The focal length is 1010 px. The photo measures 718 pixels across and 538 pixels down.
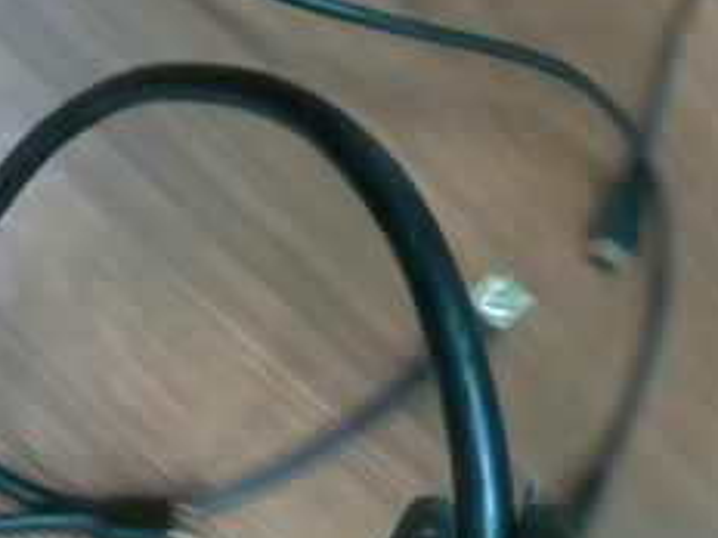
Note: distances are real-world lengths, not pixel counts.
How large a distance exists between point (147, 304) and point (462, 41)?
0.15 m

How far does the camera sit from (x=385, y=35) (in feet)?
1.18

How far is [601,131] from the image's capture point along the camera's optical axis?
405 mm

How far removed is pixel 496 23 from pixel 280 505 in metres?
0.20

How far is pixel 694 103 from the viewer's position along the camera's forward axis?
0.43m

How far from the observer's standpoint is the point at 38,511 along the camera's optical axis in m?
0.29

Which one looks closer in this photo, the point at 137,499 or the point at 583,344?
the point at 137,499

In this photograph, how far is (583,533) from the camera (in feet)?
1.25

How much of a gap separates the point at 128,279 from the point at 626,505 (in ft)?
0.69

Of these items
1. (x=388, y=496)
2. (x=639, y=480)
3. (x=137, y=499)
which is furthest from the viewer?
(x=639, y=480)

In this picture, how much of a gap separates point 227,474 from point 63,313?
0.226ft

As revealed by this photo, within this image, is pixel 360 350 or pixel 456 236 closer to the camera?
pixel 360 350

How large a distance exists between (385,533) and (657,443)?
0.13 metres

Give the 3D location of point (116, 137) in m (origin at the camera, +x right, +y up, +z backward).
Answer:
(-0.072, 0.040, -0.312)

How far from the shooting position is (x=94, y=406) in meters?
0.30

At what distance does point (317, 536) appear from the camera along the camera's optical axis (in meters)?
0.33

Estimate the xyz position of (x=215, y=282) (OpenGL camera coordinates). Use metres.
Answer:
(-0.044, -0.004, -0.323)

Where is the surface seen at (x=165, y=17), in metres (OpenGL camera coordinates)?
(-0.060, 0.080, -0.323)

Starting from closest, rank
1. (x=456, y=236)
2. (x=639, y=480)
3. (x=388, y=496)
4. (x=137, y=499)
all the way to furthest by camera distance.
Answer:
(x=137, y=499)
(x=388, y=496)
(x=456, y=236)
(x=639, y=480)

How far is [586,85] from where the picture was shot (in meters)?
0.40

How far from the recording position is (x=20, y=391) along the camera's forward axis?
0.963 ft

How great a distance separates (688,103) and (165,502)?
0.908 ft
